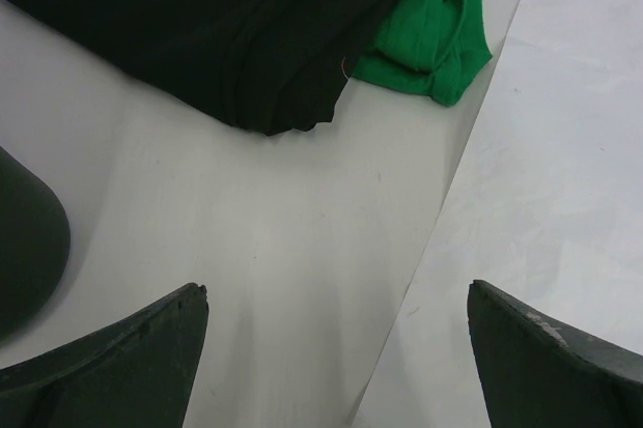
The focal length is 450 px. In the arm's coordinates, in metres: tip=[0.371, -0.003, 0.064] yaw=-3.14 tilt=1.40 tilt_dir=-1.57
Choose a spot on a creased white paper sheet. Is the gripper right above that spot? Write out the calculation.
Creased white paper sheet: pixel (608, 215)
Going straight down, the gripper lands at: (335, 338)
Offset right in the image: about 0.138 m
Offset up in the image: about 0.064 m
Image right, in the arm's axes = (cos(yaw), sin(yaw)) = (cos(-3.14), sin(-3.14)) = (-1.000, -0.002)
Image up, in the arm's axes = (-sin(yaw), cos(yaw)) = (0.002, -1.000)
Move = offset right * image right + offset up * image up = 0.138 * (-1.000, -0.002) + 0.064 * (0.002, -1.000) = (-0.138, -0.064) m
Target = tip + move = (0.371, -0.003) + (-0.138, -0.064) = (0.233, -0.067) m
Length of the move = sqrt((-0.138)^2 + (-0.064)^2) = 0.152 m
Lined up (within 0.02 m)? 0.152 >= 0.02, so no
